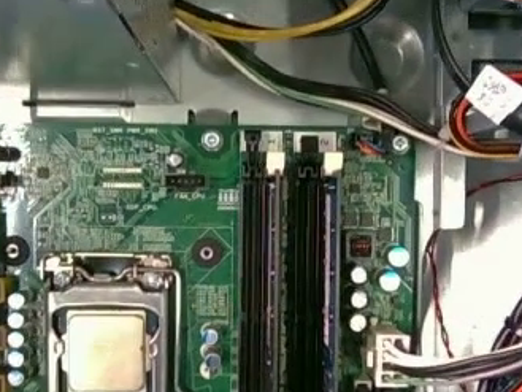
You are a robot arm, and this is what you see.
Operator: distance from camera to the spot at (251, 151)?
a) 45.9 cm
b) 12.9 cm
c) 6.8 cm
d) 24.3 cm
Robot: d
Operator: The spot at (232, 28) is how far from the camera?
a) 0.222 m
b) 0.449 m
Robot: a
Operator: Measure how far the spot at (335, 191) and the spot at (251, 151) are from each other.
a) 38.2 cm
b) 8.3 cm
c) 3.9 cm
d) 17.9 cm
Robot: c
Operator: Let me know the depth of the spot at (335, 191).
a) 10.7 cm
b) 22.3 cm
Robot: b
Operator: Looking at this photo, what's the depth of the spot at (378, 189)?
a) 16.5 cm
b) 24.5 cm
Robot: b
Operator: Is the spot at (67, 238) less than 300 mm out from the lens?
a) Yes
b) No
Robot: a
